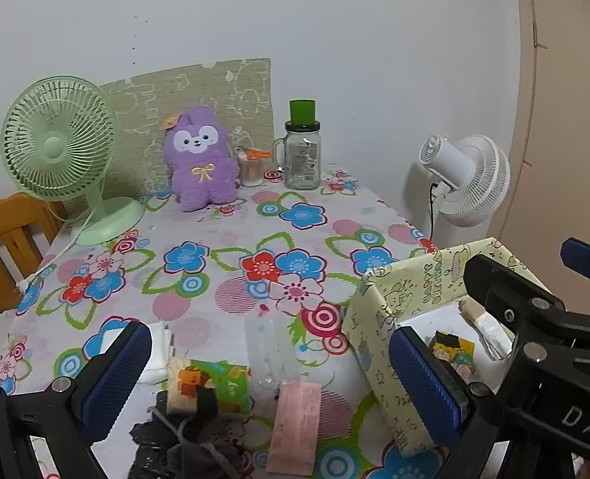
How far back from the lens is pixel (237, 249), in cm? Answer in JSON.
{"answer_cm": 44.2}
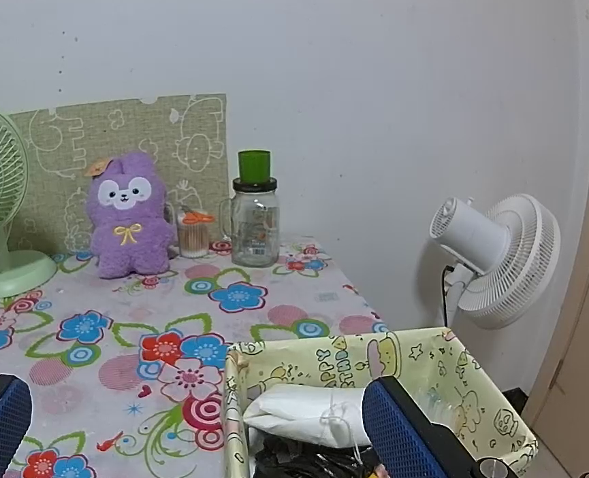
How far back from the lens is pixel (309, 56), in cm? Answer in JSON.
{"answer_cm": 75.2}
